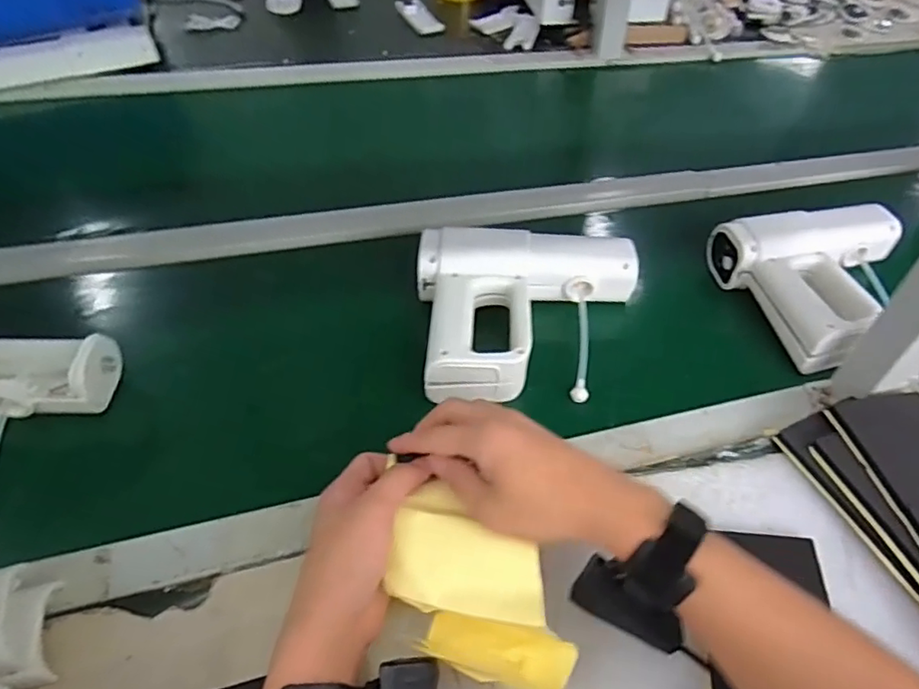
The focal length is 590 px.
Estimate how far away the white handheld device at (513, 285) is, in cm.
54.4
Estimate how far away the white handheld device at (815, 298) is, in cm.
61.6
